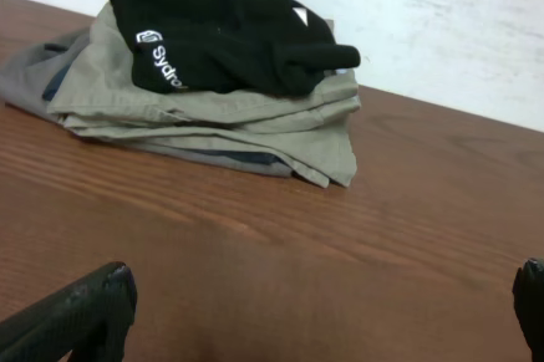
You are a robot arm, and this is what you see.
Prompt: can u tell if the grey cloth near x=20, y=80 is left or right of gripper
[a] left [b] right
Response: a

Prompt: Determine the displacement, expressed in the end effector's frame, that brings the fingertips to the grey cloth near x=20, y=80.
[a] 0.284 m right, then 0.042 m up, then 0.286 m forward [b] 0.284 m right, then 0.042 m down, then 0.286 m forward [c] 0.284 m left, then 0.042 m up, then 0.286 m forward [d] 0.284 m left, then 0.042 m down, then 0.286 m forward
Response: d

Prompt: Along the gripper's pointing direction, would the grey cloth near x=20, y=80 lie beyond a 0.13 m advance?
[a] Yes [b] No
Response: a

